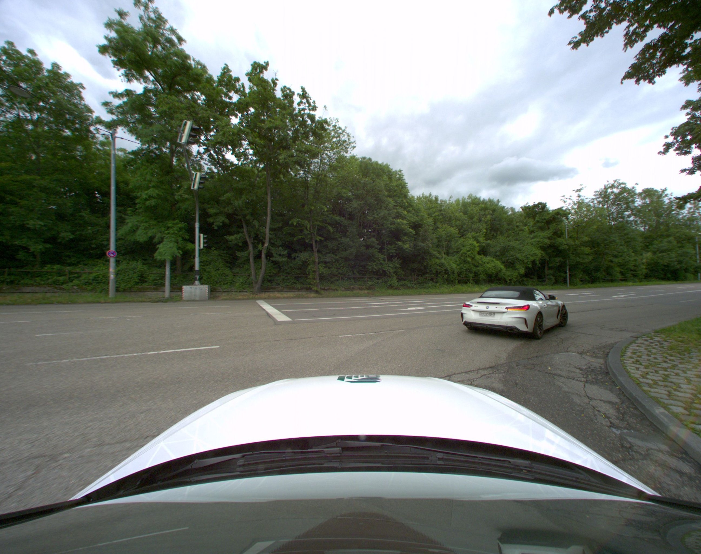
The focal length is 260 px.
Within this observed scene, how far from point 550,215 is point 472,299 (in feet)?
98.7

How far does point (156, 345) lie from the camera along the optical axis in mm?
5910

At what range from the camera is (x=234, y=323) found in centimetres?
852

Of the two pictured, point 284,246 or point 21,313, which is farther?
point 284,246

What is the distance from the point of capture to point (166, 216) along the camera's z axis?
1792cm

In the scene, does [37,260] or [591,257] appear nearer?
[37,260]

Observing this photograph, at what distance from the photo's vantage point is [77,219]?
17.2 metres

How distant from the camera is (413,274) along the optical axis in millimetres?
26383

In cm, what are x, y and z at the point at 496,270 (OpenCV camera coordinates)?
(1572, -49, 2917)

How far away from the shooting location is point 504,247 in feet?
99.7

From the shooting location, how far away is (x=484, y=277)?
2874cm

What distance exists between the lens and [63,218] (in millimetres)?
19770

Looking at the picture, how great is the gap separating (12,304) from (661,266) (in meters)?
74.3

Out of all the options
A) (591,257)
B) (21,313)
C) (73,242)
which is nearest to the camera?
(21,313)

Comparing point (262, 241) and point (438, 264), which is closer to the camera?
point (262, 241)

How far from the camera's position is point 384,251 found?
89.2 ft

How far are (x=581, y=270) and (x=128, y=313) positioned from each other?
48.9 meters

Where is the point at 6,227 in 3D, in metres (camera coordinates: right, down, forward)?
(-18.98, -2.57, 14.29)

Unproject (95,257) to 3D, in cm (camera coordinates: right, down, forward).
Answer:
(-1876, -128, 1893)

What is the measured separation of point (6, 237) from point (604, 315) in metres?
29.3

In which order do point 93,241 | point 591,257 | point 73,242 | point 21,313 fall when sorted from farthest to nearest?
point 591,257, point 73,242, point 93,241, point 21,313

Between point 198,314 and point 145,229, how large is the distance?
10.5 metres

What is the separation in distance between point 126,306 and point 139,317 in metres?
5.63
